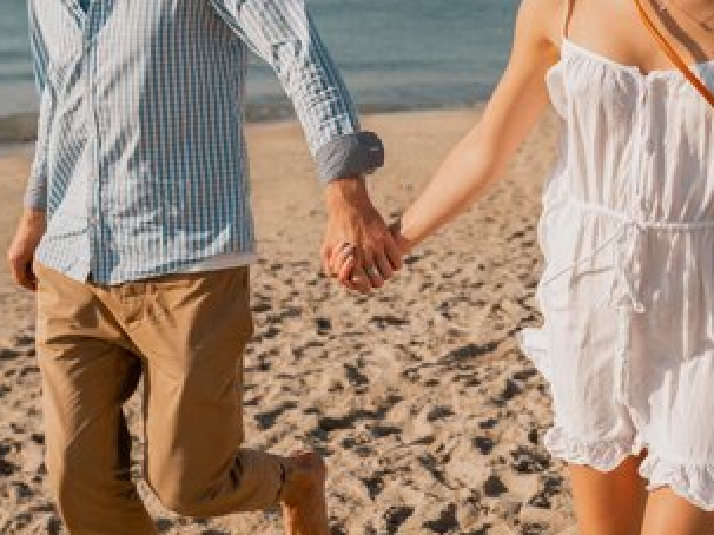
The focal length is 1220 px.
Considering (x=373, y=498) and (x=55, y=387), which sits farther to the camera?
(x=373, y=498)

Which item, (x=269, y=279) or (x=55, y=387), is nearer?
(x=55, y=387)

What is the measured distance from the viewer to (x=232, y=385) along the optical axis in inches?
115

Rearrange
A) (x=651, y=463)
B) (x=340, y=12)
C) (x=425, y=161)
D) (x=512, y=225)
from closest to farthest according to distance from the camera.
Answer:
(x=651, y=463) < (x=512, y=225) < (x=425, y=161) < (x=340, y=12)

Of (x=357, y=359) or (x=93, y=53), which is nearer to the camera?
(x=93, y=53)

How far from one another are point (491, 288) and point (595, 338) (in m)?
4.99

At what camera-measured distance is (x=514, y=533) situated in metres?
3.97

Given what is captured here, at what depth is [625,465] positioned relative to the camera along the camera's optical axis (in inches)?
105

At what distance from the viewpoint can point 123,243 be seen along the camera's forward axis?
2818 millimetres

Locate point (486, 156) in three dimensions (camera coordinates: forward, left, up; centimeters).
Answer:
(259, -28, 24)

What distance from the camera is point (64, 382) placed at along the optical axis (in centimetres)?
296

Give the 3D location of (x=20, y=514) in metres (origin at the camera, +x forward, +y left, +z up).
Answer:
(4.44, 1.16, -0.85)

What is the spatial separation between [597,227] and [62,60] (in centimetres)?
130

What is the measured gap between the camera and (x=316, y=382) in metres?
5.73

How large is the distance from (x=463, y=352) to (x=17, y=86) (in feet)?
71.4

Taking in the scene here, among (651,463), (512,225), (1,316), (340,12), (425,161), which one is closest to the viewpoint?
(651,463)

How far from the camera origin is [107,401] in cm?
299

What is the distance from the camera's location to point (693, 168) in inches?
87.8

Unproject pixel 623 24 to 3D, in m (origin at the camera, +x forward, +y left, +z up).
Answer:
(2.27, -0.51, 0.46)

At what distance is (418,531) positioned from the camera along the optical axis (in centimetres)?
403

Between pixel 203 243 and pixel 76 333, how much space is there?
16.1 inches

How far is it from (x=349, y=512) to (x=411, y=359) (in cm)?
184

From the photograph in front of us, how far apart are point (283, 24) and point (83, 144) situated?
0.57m
